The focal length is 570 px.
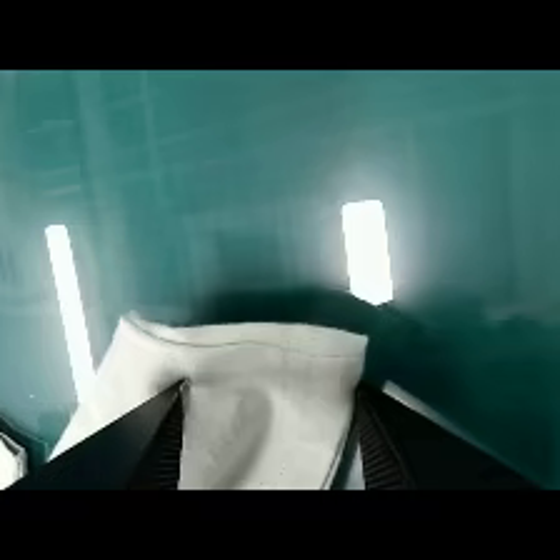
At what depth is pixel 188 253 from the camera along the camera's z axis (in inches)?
7.39

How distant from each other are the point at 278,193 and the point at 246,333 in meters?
0.041

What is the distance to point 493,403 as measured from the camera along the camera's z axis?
0.483ft

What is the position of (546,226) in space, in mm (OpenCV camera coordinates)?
(69, -19, 130)

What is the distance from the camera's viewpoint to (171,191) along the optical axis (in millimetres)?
185

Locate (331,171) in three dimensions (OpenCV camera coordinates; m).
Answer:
(0.024, -0.038, 0.154)

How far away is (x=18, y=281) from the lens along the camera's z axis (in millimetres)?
239

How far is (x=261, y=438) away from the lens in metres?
0.169

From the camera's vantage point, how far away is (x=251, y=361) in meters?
0.164

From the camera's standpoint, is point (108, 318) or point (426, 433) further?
point (108, 318)

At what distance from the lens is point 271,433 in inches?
6.61

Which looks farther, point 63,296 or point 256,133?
point 63,296

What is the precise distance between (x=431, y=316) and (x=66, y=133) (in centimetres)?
14.0

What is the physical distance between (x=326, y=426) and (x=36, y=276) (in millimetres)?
137

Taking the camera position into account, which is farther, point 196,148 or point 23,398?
point 23,398

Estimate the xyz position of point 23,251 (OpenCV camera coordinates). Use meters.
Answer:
(-0.089, -0.024, 0.233)

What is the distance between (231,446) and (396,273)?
0.069m

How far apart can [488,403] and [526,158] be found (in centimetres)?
6.1

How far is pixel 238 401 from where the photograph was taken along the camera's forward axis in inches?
6.55

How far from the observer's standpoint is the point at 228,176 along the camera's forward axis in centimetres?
17.2
